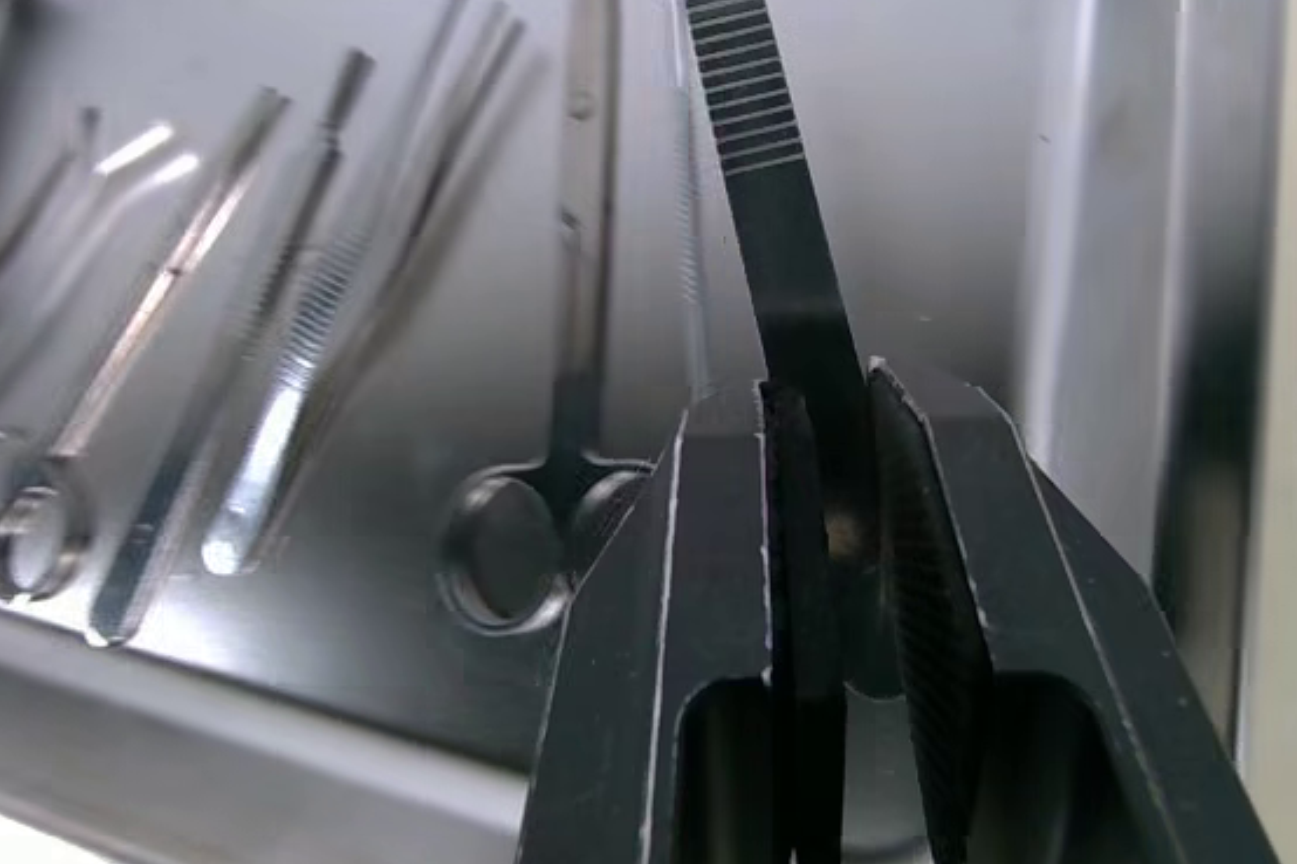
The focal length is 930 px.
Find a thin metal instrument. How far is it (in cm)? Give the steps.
Position in the image: (167, 513)
Edges: (107, 644), (366, 57)
Size in the image = √((366 − 107)² + (644 − 57)²) = 642 px
Actual size ≈ 10.7 cm
Depth = focal length × actual size ÷ size in the image = 930 × 10.7 ÷ 642 = 15.5 cm
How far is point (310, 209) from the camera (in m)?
0.159
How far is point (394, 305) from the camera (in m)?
0.146
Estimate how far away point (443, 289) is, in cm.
14.4
